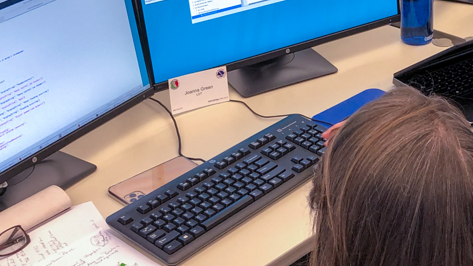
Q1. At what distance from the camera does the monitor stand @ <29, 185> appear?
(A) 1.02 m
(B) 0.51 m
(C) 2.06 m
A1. C

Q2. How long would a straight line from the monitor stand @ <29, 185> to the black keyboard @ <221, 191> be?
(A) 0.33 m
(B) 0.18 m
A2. A

